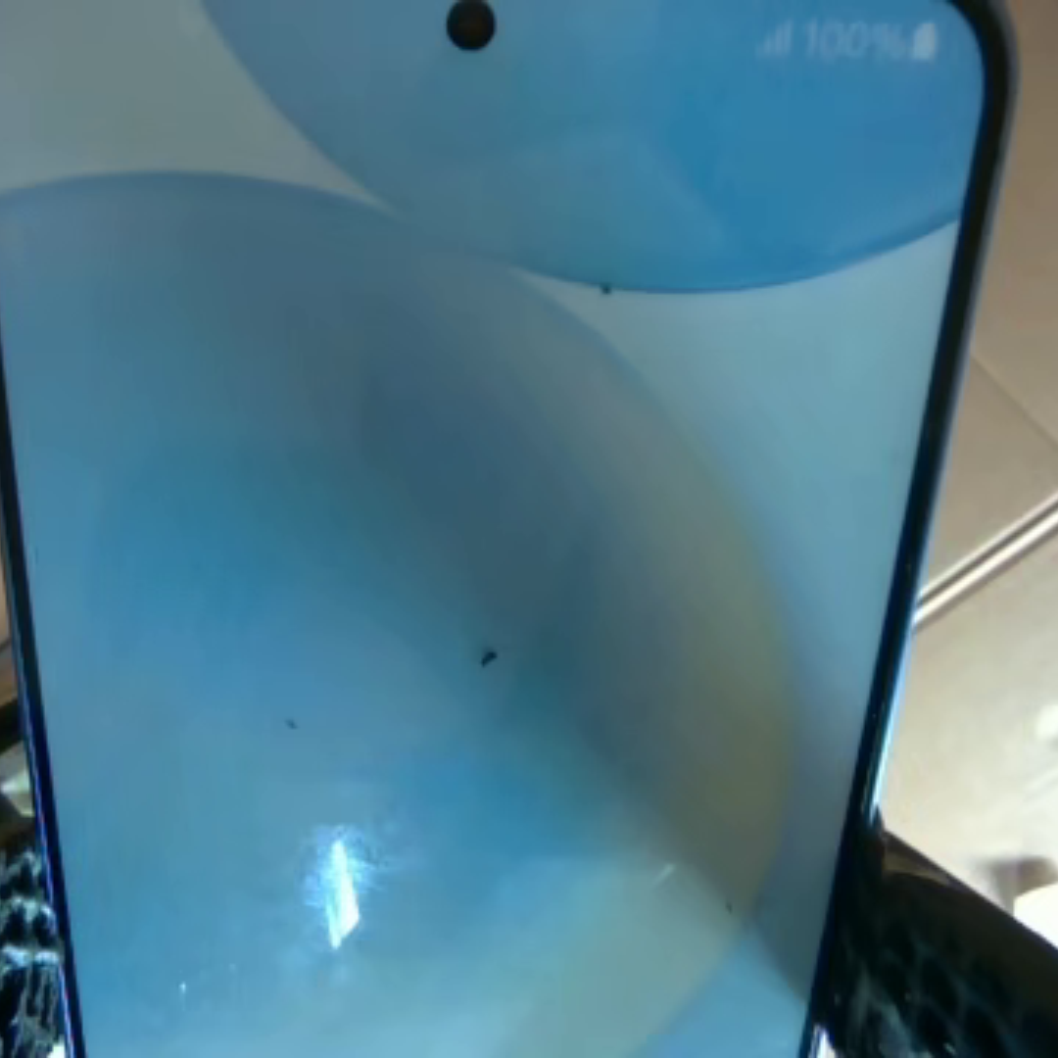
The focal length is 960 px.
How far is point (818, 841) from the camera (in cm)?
8.4
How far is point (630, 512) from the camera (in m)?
0.077
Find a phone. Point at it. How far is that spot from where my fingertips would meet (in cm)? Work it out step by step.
Where the fingertips would meet: pixel (452, 868), depth ≈ 9.5 cm
Phone: pixel (474, 280), depth ≈ 7.2 cm
Forward = object depth - fingertip depth = 7.2 - 9.5 = -2.3 cm
Right of the fingertips ≈ 0.2 cm
Down from the fingertips ≈ -5.2 cm
Distance = √(forward² + right² + down²) = √((-2.3)² + 0.2² + (-5.2)²) = 5.7 cm
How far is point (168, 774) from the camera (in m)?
0.085
